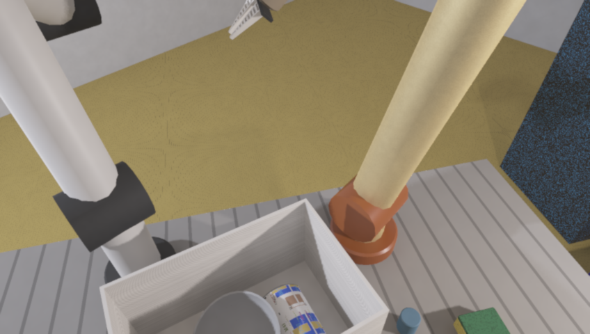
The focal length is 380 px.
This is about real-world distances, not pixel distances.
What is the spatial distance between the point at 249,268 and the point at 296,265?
0.340ft

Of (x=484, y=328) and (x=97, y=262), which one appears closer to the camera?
(x=484, y=328)

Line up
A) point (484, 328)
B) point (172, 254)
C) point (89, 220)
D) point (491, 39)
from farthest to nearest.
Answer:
1. point (172, 254)
2. point (484, 328)
3. point (89, 220)
4. point (491, 39)

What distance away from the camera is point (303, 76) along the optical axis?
104.09 inches

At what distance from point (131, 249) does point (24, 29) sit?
0.322 m

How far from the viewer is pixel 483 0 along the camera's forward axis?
13.08 inches

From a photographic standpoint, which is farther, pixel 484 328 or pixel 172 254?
pixel 172 254

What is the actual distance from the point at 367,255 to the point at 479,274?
0.202 m

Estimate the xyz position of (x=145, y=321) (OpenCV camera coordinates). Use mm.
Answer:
(-223, 230, 568)

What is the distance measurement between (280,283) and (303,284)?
0.040m

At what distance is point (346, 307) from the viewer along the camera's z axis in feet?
1.885

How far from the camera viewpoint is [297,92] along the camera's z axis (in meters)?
2.499

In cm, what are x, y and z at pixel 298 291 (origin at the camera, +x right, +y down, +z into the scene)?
(0.6, 19.1, 58.7)

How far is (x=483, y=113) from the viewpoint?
7.590ft

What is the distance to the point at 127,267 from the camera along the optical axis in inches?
23.56

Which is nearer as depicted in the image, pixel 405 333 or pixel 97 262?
pixel 405 333

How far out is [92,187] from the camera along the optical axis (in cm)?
49.2

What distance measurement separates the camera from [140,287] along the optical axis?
0.513 meters

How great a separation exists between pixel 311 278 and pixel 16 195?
1.875m

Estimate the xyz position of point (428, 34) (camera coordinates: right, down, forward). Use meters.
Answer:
(0.137, -0.136, 0.390)

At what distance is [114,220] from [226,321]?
222 mm

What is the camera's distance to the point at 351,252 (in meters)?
0.669

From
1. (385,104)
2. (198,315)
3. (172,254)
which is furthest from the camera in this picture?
(385,104)
